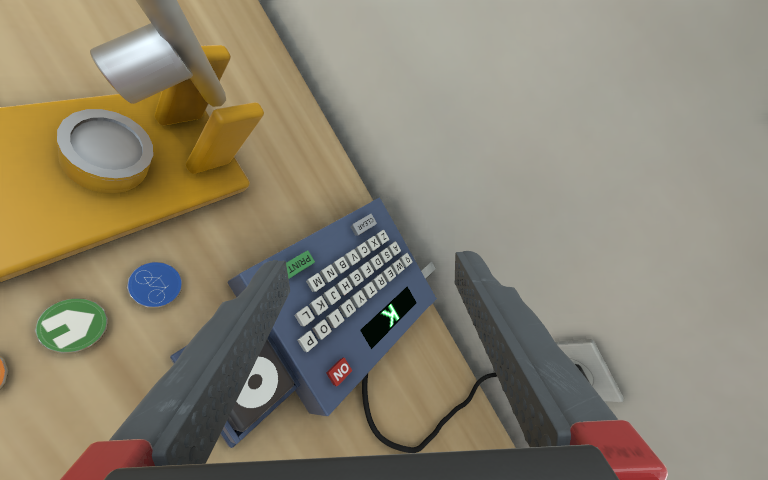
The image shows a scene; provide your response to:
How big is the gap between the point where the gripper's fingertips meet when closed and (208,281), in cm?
20.8

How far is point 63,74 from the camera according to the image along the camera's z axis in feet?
0.927

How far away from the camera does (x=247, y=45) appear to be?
411mm

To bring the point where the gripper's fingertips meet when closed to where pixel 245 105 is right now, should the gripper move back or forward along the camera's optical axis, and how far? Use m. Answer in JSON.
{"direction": "forward", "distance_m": 0.090}

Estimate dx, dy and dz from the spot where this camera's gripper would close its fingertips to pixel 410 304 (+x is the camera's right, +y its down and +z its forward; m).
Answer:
(0.038, 0.062, 0.245)

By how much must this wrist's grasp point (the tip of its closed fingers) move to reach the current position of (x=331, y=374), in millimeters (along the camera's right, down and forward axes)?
(-42, 107, 146)

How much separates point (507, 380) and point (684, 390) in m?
0.396

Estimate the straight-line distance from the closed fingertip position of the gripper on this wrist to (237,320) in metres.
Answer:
0.068

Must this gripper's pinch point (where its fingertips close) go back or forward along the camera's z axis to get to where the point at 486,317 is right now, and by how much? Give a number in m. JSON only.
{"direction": "back", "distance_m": 0.051}

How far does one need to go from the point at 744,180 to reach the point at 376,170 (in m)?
0.361

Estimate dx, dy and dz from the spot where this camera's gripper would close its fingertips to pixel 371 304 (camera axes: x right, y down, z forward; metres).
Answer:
(-0.008, 0.055, 0.207)

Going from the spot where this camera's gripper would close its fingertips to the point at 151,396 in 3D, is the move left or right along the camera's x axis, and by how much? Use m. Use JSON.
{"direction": "left", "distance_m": 0.051}

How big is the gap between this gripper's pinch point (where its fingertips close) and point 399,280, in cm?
24.8

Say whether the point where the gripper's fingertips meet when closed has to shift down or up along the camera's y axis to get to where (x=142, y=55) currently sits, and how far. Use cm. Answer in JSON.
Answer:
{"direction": "up", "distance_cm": 11.2}

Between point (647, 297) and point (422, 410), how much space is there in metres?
0.275

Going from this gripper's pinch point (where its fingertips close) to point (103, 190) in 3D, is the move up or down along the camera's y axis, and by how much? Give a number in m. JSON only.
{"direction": "up", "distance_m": 0.052}

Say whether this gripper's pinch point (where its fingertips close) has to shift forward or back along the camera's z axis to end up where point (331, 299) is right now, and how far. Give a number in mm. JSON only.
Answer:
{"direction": "forward", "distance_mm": 169}

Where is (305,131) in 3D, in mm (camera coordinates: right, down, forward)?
(-98, -136, 430)

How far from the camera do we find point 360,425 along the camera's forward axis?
0.364 metres

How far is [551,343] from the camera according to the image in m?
0.097
